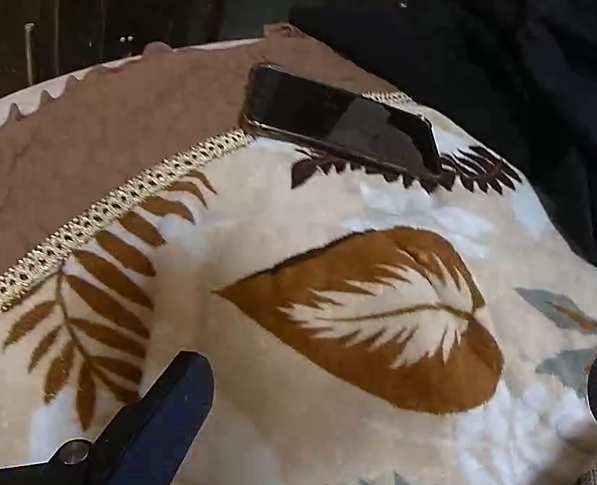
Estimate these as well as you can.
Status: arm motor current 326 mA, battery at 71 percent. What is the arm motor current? 326 mA
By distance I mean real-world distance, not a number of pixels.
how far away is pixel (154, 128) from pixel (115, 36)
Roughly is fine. 507 millimeters
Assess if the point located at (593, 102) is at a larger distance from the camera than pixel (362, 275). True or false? true
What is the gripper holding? Nothing that can be seen
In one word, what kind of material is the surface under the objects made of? Fabric
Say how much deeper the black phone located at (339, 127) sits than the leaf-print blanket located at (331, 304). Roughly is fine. 93 millimeters
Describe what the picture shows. A dark smartphone lies on a soft cream fabric with brown leaf patterns, next to a brown cloth with a lacy trim, with part of a black gripper in the foreground.
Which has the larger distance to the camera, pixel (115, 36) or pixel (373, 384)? pixel (115, 36)
